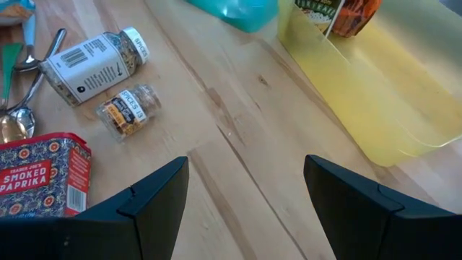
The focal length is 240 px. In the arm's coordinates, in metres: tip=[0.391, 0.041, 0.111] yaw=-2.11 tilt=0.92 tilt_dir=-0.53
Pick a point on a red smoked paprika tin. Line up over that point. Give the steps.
Red smoked paprika tin: at (40, 177)
Where the gripper would land: (243, 221)
Error right in the picture: about -0.158 m
Error up in the picture: about 0.021 m
Picture right, in the arm's axes = (cos(yaw), sin(yaw)) = (cos(-2.11), sin(-2.11)) = (-0.513, -0.858)
Picture up, in the arm's axes = (-sin(yaw), cos(yaw)) = (0.858, -0.513)
Move = error right * picture right + error up * picture up = -0.158 * (-0.513, -0.858) + 0.021 * (0.858, -0.513) = (0.099, 0.125) m
Goal = tip + move = (0.391, 0.041) + (0.099, 0.125) = (0.490, 0.166) m
Distance to move = sqrt(0.099^2 + 0.125^2) = 0.159 m
Lined up already (within 0.02 m)? 0.159 >= 0.02, so no
